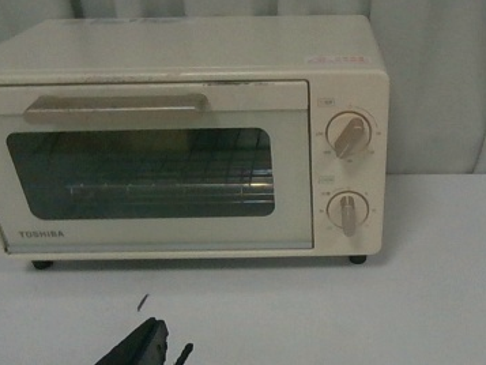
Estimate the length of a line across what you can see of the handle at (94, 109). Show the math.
True span ≈ 13.0 cm
Edge pixels: (25, 110), (206, 108)
Span in the image = √((206 - 25)² + (110 - 108)²) = 181 px
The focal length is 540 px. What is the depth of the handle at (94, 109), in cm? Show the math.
Depth = focal length · true span / span in the image = 540 · 13.0 / 181 = 38.8 cm
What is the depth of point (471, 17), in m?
0.532
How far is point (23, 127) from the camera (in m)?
0.418
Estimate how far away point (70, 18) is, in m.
0.542
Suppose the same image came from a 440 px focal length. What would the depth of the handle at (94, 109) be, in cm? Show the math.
Depth = focal length · true span / span in the image = 440 · 13.0 / 181 = 31.6 cm
